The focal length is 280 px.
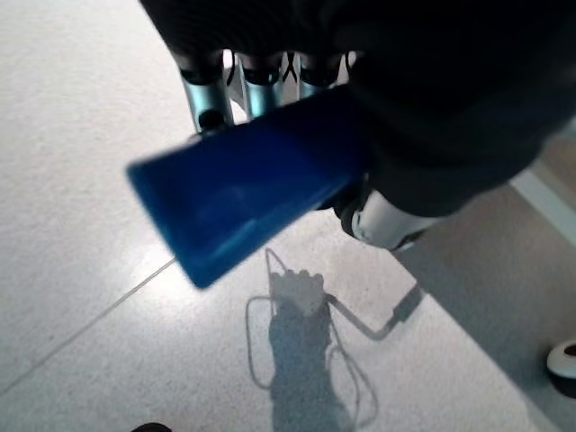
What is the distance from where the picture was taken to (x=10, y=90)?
388mm

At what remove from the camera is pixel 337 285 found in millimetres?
366

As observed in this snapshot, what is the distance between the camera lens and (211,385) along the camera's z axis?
31.7 cm

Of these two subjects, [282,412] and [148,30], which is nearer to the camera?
[282,412]

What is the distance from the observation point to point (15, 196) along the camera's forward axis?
34.2 cm

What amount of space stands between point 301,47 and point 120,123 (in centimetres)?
44.2

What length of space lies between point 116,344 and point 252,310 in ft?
0.50

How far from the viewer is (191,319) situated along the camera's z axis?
0.34 meters

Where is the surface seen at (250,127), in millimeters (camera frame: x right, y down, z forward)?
(-12, -28, 75)

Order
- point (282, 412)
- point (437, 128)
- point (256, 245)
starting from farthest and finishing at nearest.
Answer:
point (282, 412) → point (256, 245) → point (437, 128)

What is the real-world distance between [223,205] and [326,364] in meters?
0.32

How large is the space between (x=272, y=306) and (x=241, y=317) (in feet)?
0.13

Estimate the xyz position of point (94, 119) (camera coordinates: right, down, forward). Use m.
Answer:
(-0.281, -0.158, 0.399)

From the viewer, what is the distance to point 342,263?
37.5 cm

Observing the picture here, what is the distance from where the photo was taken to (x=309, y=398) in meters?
0.32

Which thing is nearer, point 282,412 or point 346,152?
point 346,152

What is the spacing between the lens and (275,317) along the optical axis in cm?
34.2

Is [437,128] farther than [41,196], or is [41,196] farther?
[41,196]

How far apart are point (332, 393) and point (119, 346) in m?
0.24

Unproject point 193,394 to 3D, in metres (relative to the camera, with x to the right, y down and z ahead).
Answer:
(-0.110, 0.179, 0.312)

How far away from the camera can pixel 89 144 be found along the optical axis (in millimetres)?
384

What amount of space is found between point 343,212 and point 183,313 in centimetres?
29.3

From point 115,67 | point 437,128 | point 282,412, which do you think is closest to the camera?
point 437,128
